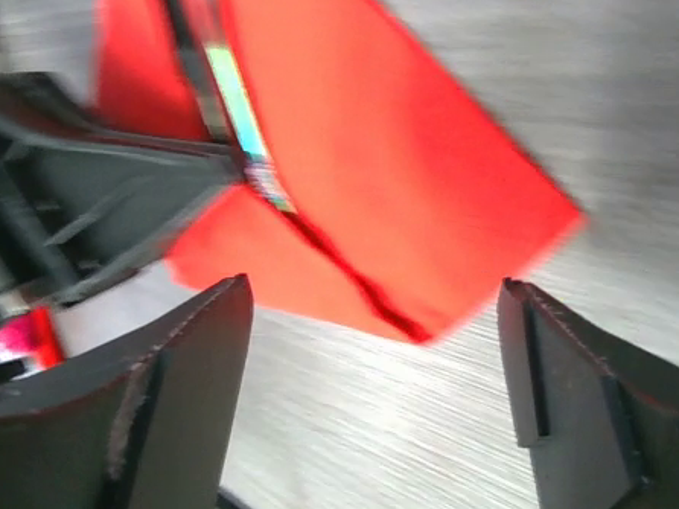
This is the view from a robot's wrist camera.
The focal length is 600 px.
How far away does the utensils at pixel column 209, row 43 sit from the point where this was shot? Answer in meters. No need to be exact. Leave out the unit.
0.22

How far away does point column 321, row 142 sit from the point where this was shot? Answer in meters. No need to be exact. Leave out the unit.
0.20

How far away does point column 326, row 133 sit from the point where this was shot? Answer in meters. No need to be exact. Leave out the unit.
0.20

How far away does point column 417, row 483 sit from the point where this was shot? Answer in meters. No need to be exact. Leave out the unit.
0.26

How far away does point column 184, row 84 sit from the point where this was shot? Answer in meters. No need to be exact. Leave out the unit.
0.24

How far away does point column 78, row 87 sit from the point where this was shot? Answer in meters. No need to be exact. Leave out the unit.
0.32

